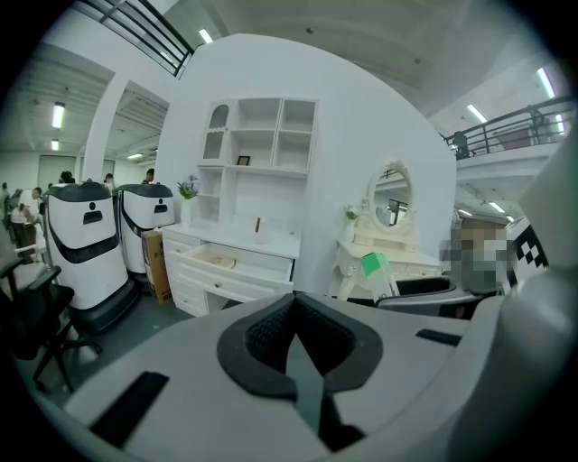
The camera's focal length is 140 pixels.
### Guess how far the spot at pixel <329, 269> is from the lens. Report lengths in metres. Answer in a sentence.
Its depth is about 1.361 metres.

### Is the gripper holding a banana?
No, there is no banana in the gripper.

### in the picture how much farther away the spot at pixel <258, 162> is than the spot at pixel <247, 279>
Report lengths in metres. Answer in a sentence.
The gap is 0.742 metres.

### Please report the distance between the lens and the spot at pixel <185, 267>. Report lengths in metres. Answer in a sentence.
That's 0.533 metres.

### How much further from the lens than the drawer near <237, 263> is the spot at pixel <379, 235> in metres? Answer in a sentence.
That's about 0.426 metres.

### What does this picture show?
A robot gripper's view of a large indoor space with a white cabinet, a white dressing table with a mirror, and white and black machines on the left.

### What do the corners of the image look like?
The corners are dark, as in a wide fisheye view.

